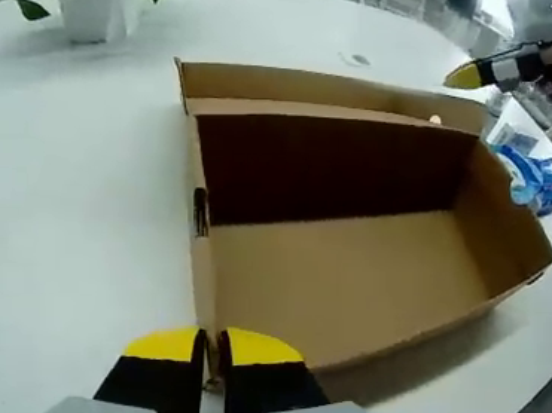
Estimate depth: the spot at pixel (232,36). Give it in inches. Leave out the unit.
19.6
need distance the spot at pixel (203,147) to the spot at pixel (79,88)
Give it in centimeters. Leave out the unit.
25.9
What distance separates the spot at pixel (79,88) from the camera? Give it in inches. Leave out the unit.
12.7
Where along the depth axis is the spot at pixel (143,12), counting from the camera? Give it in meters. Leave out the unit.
0.525
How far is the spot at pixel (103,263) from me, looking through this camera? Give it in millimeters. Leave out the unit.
202
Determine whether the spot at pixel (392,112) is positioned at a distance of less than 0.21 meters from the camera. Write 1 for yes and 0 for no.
0
